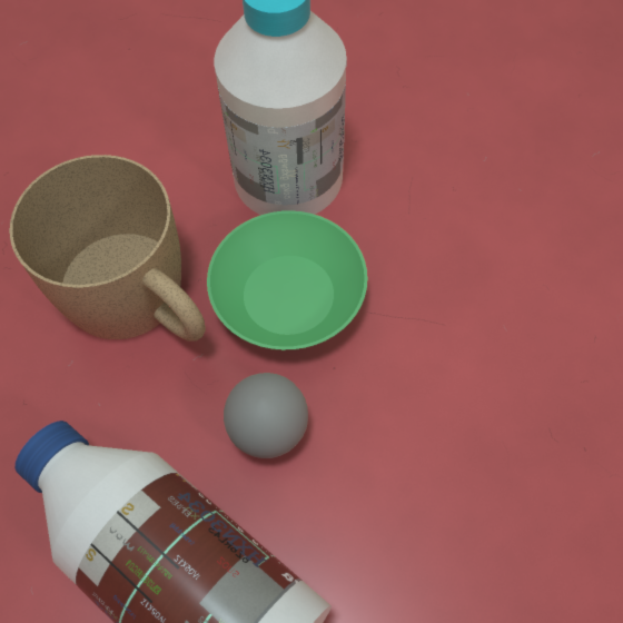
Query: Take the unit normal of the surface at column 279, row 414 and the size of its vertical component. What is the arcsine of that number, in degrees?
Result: 60 degrees
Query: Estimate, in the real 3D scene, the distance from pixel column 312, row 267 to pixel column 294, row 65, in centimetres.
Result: 11.1 centimetres
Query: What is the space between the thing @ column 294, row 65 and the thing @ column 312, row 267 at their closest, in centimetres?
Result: 1.0 centimetres
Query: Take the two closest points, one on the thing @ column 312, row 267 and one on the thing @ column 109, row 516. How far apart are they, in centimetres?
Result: 7.0 centimetres
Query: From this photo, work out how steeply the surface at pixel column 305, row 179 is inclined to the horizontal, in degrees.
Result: 90 degrees
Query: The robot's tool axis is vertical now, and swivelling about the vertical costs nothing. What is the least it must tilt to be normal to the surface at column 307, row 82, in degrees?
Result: 54 degrees
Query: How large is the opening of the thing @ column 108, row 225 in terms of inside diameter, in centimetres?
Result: 7.2 centimetres
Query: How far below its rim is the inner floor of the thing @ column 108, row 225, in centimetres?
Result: 6.0 centimetres
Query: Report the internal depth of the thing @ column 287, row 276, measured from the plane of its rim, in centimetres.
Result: 1.8 centimetres
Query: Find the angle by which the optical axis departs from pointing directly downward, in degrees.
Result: 28 degrees
